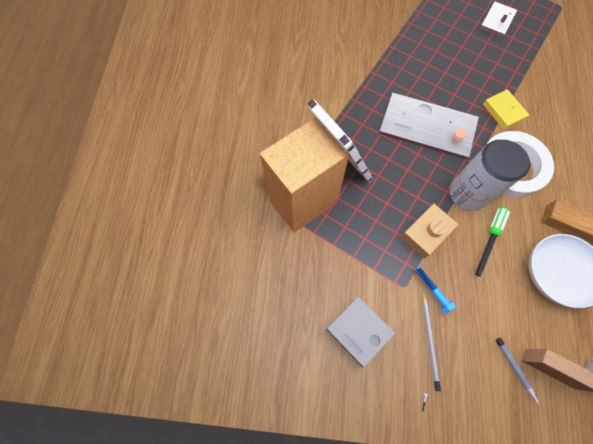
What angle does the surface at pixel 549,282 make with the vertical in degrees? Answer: 90
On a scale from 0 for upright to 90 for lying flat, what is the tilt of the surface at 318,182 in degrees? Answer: 0
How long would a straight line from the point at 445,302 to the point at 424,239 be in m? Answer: 0.099
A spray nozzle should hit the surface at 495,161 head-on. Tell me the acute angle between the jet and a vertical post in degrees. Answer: 0
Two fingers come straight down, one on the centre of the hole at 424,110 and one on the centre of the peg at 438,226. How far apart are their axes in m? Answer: 0.235
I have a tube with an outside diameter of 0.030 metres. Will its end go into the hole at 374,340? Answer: no
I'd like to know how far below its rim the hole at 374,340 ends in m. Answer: 0.006
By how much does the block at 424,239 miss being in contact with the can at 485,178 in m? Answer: 0.038
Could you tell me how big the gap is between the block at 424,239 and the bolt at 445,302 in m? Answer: 0.017
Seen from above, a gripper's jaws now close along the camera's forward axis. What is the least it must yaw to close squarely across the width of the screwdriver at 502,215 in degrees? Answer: 61
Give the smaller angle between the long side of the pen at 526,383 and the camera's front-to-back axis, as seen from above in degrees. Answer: 23
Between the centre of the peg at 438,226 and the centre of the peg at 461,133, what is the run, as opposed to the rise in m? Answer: 0.192
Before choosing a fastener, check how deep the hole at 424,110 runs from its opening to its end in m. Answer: 0.004
